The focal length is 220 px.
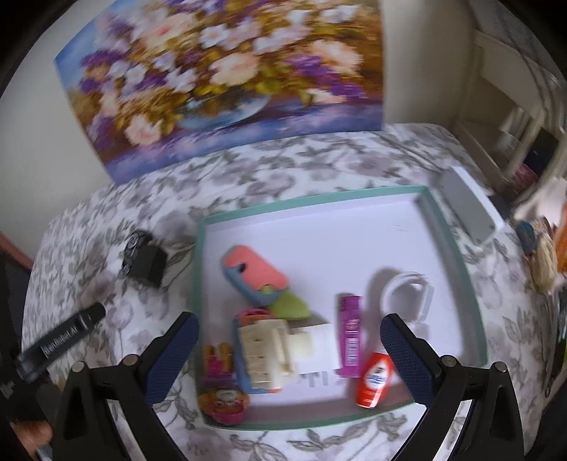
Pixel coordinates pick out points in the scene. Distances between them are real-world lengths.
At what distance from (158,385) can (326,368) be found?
0.462 feet

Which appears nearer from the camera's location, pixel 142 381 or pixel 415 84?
pixel 142 381

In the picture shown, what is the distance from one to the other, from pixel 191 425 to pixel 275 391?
4.96 inches

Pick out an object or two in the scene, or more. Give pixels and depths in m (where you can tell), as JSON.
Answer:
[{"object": "cream plug", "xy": [269, 350], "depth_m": 0.137}, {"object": "white band", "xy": [407, 294]}, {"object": "purple lighter", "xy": [350, 333], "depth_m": 0.188}, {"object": "tray", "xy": [197, 277], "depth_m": 0.223}, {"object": "white box", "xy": [467, 205], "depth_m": 0.218}, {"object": "red bottle", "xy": [373, 381], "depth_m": 0.157}]

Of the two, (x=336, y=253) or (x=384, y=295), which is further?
(x=336, y=253)

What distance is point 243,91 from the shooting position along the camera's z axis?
279 mm

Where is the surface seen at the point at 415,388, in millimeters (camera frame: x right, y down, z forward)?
(51, 56, 62)

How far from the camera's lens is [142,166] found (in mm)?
361

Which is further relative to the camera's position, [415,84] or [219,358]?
[415,84]

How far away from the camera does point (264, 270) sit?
21.9 centimetres

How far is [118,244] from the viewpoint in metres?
0.30

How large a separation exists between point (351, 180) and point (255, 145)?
185 mm

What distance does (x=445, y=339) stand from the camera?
6.92 inches

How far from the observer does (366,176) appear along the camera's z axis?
0.29m

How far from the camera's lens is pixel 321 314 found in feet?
0.69

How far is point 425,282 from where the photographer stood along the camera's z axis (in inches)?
6.93

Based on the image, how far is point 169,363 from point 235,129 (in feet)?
1.22

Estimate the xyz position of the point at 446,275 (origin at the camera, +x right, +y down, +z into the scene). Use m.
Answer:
(0.188, 0.031, 0.207)
